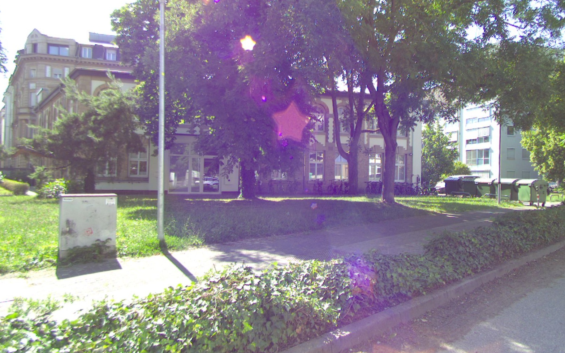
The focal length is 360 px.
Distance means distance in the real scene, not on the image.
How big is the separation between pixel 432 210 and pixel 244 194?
9.45 metres

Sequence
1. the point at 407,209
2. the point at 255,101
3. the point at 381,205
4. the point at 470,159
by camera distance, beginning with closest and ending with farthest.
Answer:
the point at 255,101
the point at 407,209
the point at 381,205
the point at 470,159

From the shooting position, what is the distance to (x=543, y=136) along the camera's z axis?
116 feet

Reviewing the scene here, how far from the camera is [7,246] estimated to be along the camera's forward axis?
20.2 feet

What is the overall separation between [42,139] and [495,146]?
171 ft

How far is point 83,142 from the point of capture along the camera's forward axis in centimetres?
1729

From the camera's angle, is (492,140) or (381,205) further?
(492,140)

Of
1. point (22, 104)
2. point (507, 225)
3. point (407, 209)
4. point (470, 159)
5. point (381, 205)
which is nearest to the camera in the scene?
point (507, 225)

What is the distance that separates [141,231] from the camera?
23.2ft

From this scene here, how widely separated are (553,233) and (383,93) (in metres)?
6.22

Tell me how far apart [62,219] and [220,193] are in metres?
18.2

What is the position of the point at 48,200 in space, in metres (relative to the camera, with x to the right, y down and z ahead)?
(-10.78, 1.04, 17.00)

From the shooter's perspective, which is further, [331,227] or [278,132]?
[278,132]

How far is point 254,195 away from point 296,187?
5552mm

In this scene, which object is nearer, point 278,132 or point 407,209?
point 407,209

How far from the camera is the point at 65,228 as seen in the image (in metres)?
5.73

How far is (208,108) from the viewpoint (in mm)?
12396

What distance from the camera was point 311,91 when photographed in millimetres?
6791

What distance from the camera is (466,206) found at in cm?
1458

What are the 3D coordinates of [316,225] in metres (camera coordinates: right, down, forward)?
(0.86, 1.20, 9.08)

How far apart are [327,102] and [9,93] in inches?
2602

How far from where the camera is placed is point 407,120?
7.56 meters

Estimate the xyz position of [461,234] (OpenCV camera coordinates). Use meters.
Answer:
(4.14, 1.29, 8.17)
